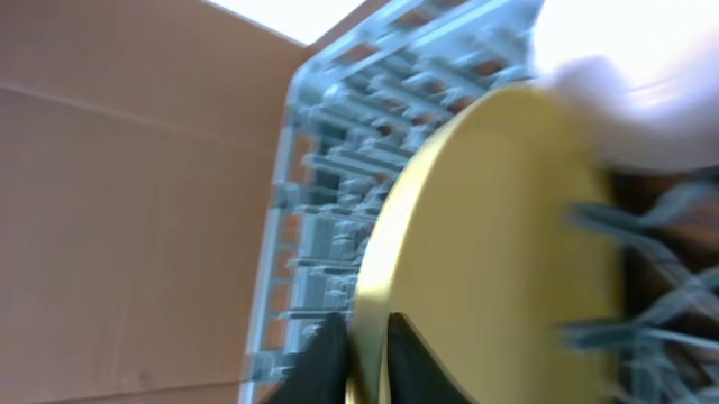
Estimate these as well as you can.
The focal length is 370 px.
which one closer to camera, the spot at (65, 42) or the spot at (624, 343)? the spot at (624, 343)
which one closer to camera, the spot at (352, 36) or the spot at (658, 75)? the spot at (658, 75)
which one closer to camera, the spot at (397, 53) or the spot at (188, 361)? the spot at (397, 53)
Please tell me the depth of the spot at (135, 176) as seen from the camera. 51cm from the camera.
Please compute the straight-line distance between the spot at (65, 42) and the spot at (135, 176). They're about 19cm apart.
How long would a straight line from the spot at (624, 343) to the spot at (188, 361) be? approx 56cm
